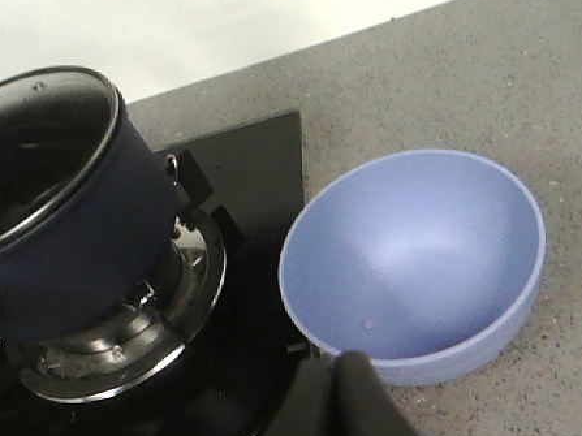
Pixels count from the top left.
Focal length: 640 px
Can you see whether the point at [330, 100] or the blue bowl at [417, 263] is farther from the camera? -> The point at [330, 100] is further.
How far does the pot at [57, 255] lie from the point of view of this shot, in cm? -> It's 36.4 centimeters away.
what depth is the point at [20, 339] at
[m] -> I'd estimate 0.404 meters.
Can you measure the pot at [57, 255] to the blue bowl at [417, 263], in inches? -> approx 8.6 inches
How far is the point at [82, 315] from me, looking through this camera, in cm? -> The point at [82, 315] sits about 39.4 centimeters away.
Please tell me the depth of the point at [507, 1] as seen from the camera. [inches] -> About 23.2 inches from the camera.
